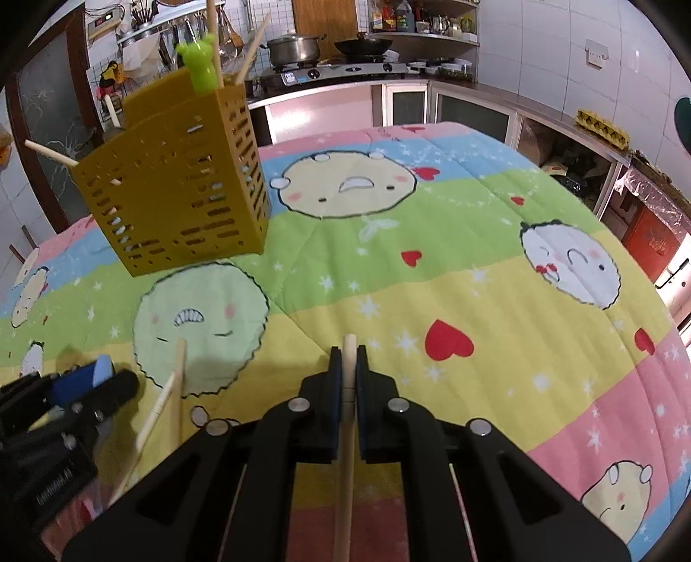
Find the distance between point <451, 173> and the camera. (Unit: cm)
25.1 cm

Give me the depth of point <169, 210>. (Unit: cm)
16.5 cm

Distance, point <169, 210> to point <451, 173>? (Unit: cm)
26.9 cm

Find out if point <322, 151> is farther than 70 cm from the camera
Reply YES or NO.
NO

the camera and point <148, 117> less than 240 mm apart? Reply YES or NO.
YES

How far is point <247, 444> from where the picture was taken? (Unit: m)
0.061 m

